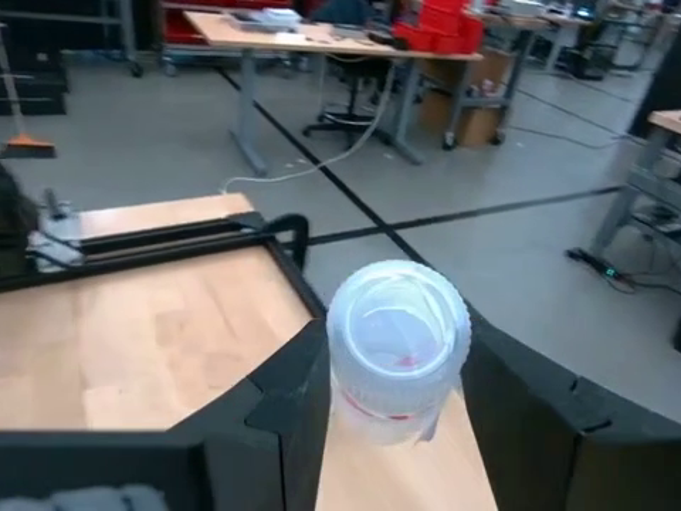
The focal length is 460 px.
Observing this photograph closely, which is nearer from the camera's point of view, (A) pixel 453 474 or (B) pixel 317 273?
(A) pixel 453 474

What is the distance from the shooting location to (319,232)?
240.8 cm

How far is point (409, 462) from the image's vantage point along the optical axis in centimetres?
50.4

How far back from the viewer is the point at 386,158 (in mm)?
3318

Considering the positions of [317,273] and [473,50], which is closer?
[317,273]

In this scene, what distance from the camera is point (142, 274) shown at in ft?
2.293

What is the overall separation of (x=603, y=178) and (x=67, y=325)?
3.909m

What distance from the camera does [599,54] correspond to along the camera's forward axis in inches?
225.54

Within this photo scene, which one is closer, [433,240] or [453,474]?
[453,474]

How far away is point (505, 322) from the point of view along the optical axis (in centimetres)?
201.8

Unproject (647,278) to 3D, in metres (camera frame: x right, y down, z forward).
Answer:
(1.650, 0.125, 2.422)

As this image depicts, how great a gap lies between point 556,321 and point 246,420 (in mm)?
2263

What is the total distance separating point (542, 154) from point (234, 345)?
3808mm

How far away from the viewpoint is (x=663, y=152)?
2219 millimetres

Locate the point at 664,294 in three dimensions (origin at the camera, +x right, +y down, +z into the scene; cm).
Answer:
(169.6, 20.4, 235.5)

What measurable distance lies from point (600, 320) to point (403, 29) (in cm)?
201.6

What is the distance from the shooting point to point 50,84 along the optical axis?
316.6 cm
